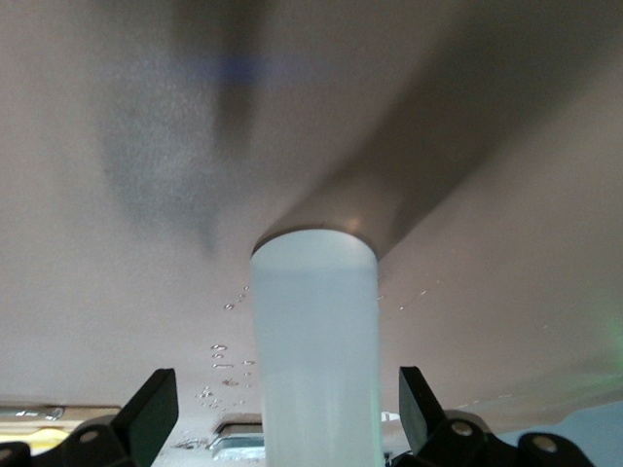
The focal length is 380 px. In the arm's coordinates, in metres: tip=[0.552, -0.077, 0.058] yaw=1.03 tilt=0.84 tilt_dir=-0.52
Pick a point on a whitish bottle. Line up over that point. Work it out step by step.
Whitish bottle: pixel (317, 341)
Spot straight below the gripper: (289, 372)
Gap right in the image ≈ 0.013 m
Gap up in the image ≈ 0.008 m
Image right, in the arm's axes = (cos(yaw), sin(yaw)) = (cos(1.03), sin(1.03)) = (0.515, 0.857)
Image up, in the arm's axes = (-sin(yaw), cos(yaw)) = (-0.857, 0.515)
Move = gap right × image right + gap up × image up = 0.013 × (0.515, 0.857) + 0.008 × (-0.857, 0.515) = (0.000, 0.015) m
New position = tip + move = (0.552, -0.077) + (0.000, 0.015) = (0.552, -0.062) m
Distance to move = √(0.000² + 0.015²) = 0.015 m
Already lined up (within 0.02 m)? 0.015 < 0.02, so yes
